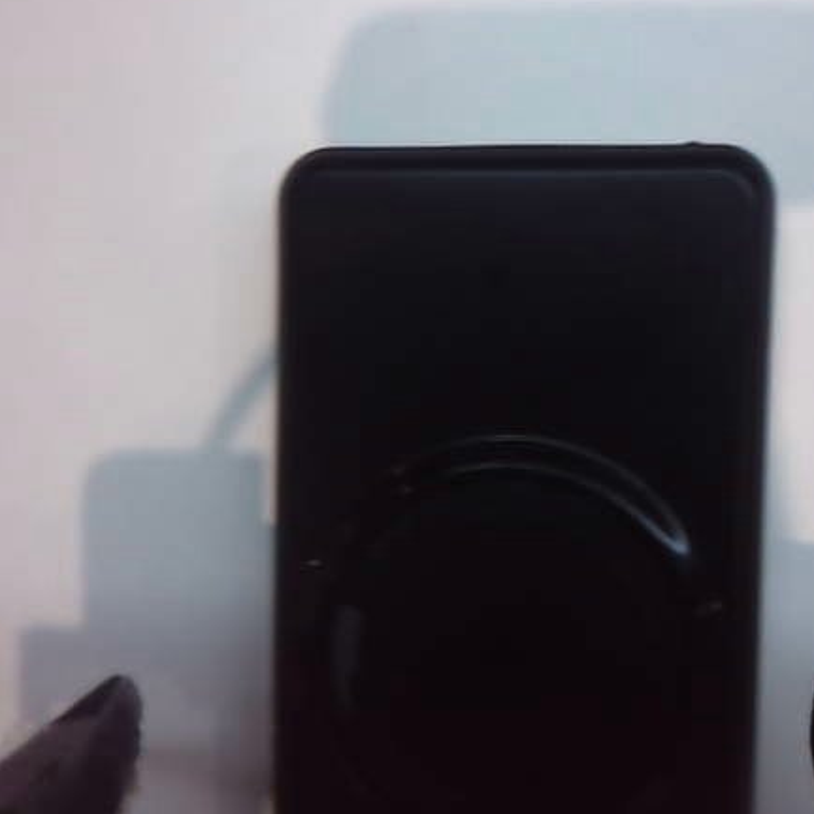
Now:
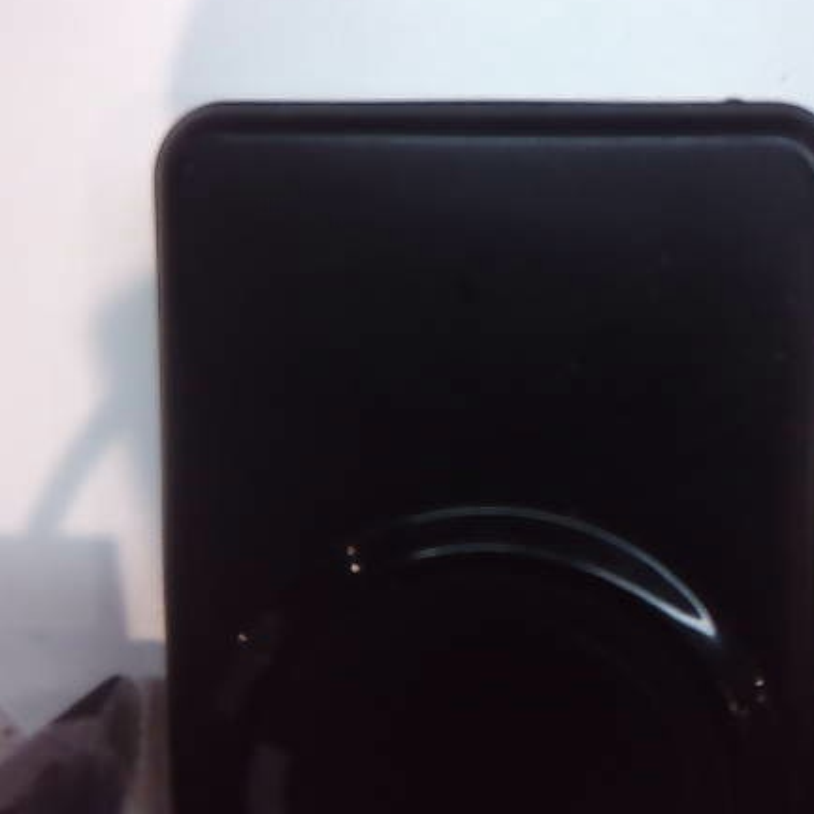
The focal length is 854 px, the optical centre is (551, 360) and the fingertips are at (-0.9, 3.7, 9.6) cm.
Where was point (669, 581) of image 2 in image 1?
[644, 493]
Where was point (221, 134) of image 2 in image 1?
[325, 172]
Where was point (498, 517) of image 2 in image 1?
[517, 442]
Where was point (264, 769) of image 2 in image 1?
[344, 625]
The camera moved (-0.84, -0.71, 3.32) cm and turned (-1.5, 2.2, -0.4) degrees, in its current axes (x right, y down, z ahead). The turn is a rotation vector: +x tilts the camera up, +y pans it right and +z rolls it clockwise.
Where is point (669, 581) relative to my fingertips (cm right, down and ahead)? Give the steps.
Match in image 1: (644, 493)
Lens distortion: small
Without the rotation = (644, 493) rotated by (1.5, -2.2, 0.4) degrees = (610, 470)
Parallax in y = 470 − 581 = -111 px
Pixels from centre = 470 − 360 = 110 px
Depth = (focal length × move down − pixels from centre × move ahead) ÷ parallax = (854 × (-0.71) − 110 × 3.32) ÷ (-111) = (-606.34 − 365.2) ÷ (-111) = -971.54 ÷ (-111) = 8.8 cm
Right of the camera = (x − centre x) × depth ÷ focal length = (669 − 551) × 8.8 ÷ 854 = 1.2 cm
Down from the camera = (y − centre y) × depth ÷ focal length = (581 − 360) × 8.8 ÷ 854 = 2.3 cm
Offset = (right, down, depth) − fingertips = (1.2, 2.3, 8.8) − (-0.9, 3.7, 9.6) = (2.1, -1.4, -0.8) cm
Between the fingers? maybe
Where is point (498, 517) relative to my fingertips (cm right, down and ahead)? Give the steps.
Match in image 1: (517, 442)
Lens distortion: small
Without the rotation = (517, 442) rotated by (1.5, -2.2, 0.4) degrees = (484, 419)
Parallax in y = 419 − 517 = -98 px
Pixels from centre = 419 − 360 = 59 px
Depth = (focal length × move down − pixels from centre × move ahead) ÷ parallax = (854 × (-0.71) − 59 × 3.32) ÷ (-98) = (-606.34 − 195.88) ÷ (-98) = -802.22 ÷ (-98) = 8.2 cm
Right of the camera = (x − centre x) × depth ÷ focal length = (498 − 551) × 8.2 ÷ 854 = -0.5 cm
Down from the camera = (y − centre y) × depth ÷ focal length = (517 − 360) × 8.2 ÷ 854 = 1.5 cm
Offset = (right, down, depth) − fingertips = (-0.5, 1.5, 8.2) − (-0.9, 3.7, 9.6) = (0.4, -2.2, -1.4) cm
Between the fingers? no
